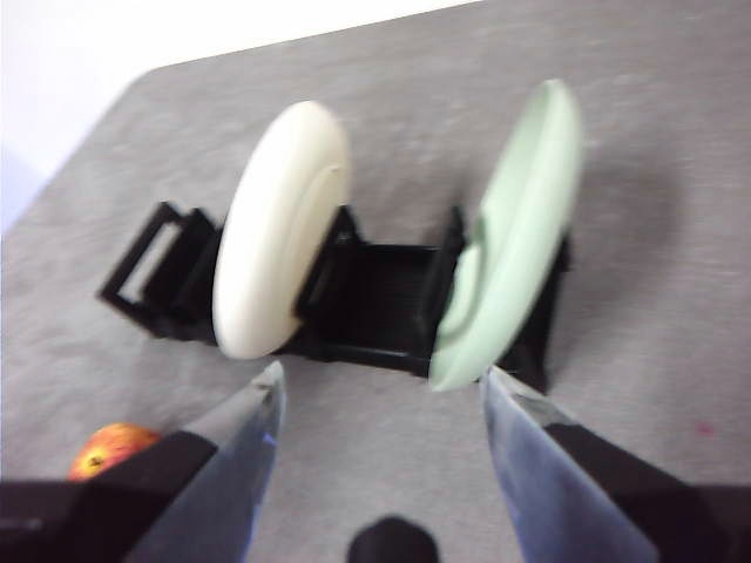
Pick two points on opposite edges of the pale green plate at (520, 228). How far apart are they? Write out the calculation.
Real size: about 16.9 cm
Edge pixels: (455, 387), (572, 97)
Apparent size = sqrt((572 - 455)^2 + (387 - 97)^2) = 313 px
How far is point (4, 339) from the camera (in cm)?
65.2
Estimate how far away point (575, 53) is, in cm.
55.6
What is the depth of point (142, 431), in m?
0.450
